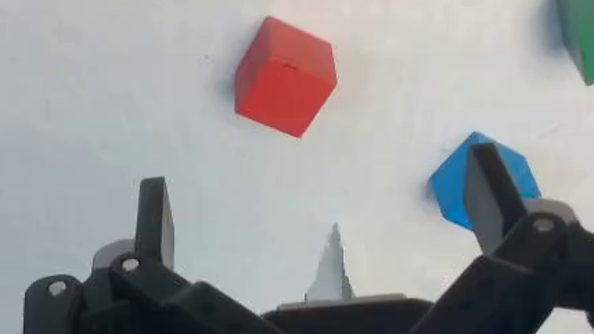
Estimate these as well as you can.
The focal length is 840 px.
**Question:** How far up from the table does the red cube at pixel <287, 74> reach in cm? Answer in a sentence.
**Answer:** Its top is 5.2 centimetres up.

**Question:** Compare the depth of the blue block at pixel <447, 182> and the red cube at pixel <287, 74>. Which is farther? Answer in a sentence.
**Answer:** It's the blue block.

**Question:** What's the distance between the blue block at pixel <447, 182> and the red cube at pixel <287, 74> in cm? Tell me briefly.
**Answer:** Straight line: 17.2 centimetres.

